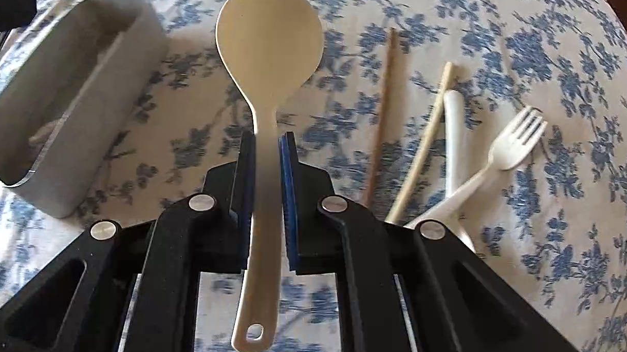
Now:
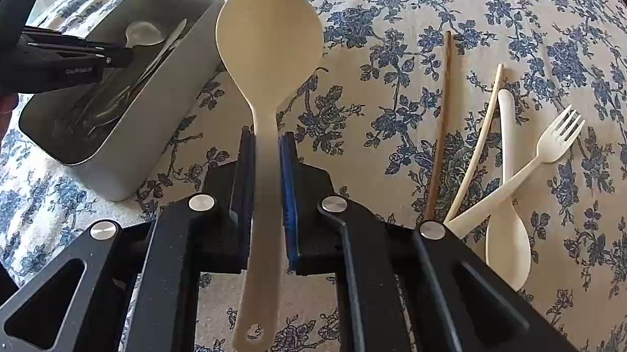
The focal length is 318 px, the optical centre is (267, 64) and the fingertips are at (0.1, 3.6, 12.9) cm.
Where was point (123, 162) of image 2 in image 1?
[63, 180]
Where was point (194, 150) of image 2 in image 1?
[127, 166]
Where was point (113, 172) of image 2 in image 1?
[54, 190]
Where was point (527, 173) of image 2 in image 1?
[479, 182]
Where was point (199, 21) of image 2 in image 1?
[128, 34]
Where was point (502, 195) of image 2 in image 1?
[448, 209]
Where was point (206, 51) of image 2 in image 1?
[140, 63]
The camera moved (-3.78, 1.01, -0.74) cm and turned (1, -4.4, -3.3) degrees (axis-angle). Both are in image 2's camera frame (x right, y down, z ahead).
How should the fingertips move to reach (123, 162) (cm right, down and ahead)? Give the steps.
In image 1: (63, 180)
Lens distortion: too large to triangulate
Depth ≈ 18.6 cm
Right of the camera ≈ -9.4 cm
Down from the camera ≈ 6.5 cm
From the fingertips = (right, down, depth) - fingertips = (-9.4, 6.5, 18.6) - (0.1, 3.6, 12.9) = (-9.5, 2.9, 5.7) cm
Between the fingers? no
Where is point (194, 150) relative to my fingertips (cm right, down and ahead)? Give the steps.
In image 1: (127, 166)
Lens distortion: too large to triangulate
Depth ≈ 22.3 cm
Right of the camera ≈ -5.3 cm
Down from the camera ≈ 6.3 cm
From the fingertips = (right, down, depth) - fingertips = (-5.3, 6.3, 22.3) - (0.1, 3.6, 12.9) = (-5.4, 2.7, 9.4) cm
Between the fingers? no
